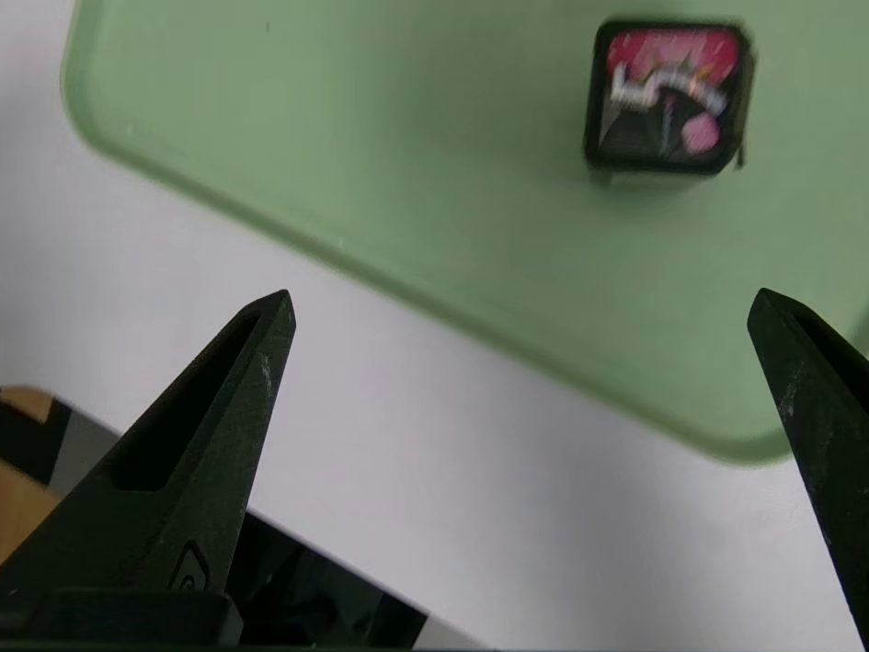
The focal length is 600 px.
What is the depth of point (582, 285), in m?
0.256
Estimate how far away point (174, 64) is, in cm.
28.3
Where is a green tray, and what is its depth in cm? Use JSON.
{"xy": [427, 211], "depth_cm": 26.6}
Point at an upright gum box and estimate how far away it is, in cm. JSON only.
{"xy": [668, 96], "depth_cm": 16.3}
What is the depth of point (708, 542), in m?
0.262
